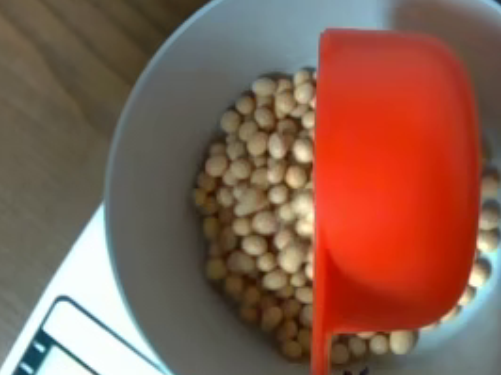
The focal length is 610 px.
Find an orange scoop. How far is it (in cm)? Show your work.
Location: (398, 125)
Edges: (314, 236), (474, 237)
Size in pixels = √((474 - 314)² + (237 - 236)²) = 160 px
Real size ≈ 2.7 cm
Distance = focal length × real size / size in pixels = 610 × 2.7 / 160 = 10.3 cm
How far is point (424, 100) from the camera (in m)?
0.10
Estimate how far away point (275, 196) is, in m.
0.18
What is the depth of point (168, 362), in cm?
15.3
